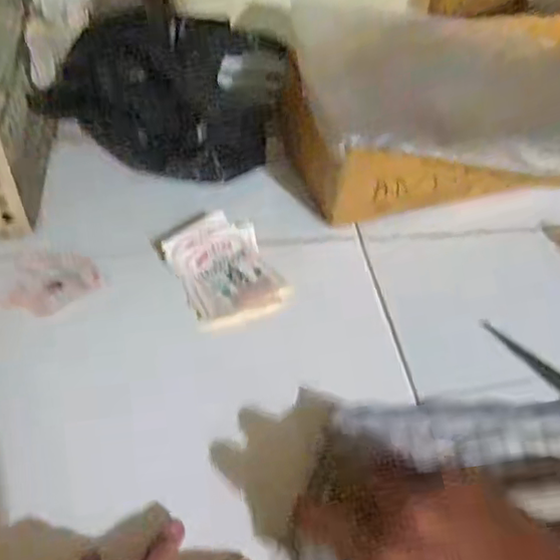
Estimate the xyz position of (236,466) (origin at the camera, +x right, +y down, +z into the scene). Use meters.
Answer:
(-0.027, 0.115, 0.370)

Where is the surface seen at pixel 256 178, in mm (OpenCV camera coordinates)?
(-23, -100, 589)

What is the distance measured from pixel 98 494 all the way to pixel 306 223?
1.037 feet

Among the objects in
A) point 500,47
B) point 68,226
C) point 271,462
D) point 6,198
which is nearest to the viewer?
point 271,462

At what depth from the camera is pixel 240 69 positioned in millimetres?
569

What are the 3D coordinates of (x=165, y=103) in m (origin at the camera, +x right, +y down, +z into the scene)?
(-0.109, -0.167, 0.570)

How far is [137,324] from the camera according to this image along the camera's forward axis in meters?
0.584

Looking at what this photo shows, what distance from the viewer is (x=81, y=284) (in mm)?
476

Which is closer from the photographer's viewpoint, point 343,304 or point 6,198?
point 6,198

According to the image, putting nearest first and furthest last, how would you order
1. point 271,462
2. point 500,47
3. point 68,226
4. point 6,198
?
1. point 271,462
2. point 6,198
3. point 68,226
4. point 500,47

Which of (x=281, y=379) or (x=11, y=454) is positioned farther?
(x=281, y=379)

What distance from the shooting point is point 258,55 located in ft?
1.871

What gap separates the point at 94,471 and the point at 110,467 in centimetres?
1.5

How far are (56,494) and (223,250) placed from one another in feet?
0.822

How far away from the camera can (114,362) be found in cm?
56.8

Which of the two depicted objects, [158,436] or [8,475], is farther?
[158,436]

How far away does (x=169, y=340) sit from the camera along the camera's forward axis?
1.949ft

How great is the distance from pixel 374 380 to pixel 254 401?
0.122 meters

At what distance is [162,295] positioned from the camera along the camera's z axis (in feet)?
1.965

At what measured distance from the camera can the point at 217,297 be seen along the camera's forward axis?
0.464 meters

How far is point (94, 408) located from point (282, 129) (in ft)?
1.033

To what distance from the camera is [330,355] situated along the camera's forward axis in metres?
0.610

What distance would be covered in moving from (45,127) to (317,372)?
1.223 feet
